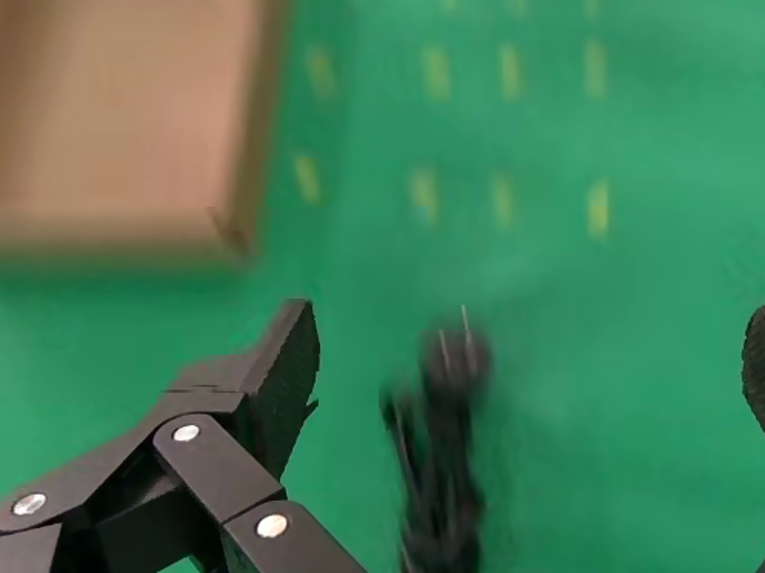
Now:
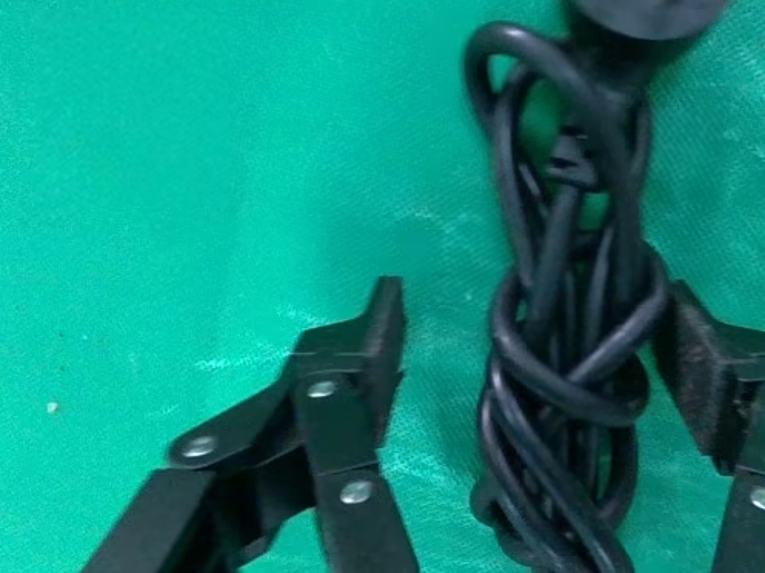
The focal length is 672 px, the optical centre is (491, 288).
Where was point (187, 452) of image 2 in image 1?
on the gripper
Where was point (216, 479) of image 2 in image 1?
on the gripper
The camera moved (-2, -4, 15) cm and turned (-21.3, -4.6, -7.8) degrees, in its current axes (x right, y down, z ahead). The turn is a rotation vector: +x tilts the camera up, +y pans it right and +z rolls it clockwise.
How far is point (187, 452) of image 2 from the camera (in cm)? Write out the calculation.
In image 1: it moves with the camera, so can't triangulate
Depth ≈ 10.4 cm
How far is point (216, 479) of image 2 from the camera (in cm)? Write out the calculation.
In image 1: it moves with the camera, so can't triangulate
Depth ≈ 9.8 cm
